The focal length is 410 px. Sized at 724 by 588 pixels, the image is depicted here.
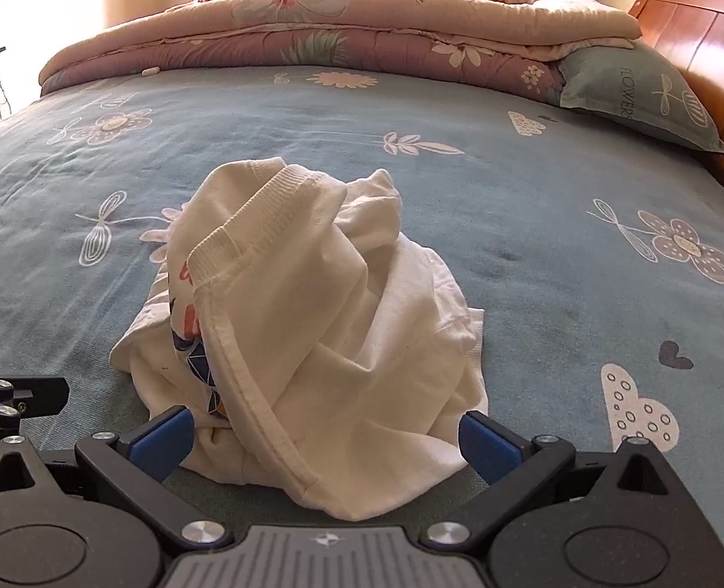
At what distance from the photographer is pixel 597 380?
0.893 ft

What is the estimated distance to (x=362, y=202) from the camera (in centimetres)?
23.0

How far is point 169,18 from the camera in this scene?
0.92 meters

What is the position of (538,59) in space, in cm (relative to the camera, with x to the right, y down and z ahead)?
(44.5, -57.8, 84.0)

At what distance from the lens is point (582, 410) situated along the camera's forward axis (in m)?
0.25

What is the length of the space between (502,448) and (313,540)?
0.229 feet

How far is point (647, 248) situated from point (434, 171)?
0.28 meters

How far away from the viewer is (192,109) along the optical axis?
0.67m

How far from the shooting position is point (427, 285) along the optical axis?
0.801 feet

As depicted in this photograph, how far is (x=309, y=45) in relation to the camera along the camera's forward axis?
0.91 m

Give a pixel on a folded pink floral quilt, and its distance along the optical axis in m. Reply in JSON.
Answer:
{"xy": [341, 40], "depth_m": 0.888}

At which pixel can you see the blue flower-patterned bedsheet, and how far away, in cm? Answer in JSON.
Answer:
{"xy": [535, 201], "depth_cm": 45.9}

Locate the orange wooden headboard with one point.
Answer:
(721, 46)

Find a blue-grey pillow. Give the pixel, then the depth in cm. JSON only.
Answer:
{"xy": [635, 96], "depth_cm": 68.4}

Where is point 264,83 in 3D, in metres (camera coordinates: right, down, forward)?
(-0.202, -0.460, 0.800)

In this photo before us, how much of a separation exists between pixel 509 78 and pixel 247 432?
3.199ft

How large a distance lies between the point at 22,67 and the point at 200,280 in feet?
7.10

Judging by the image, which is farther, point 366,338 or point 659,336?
point 659,336

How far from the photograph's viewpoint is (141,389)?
219 mm

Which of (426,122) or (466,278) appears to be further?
(426,122)
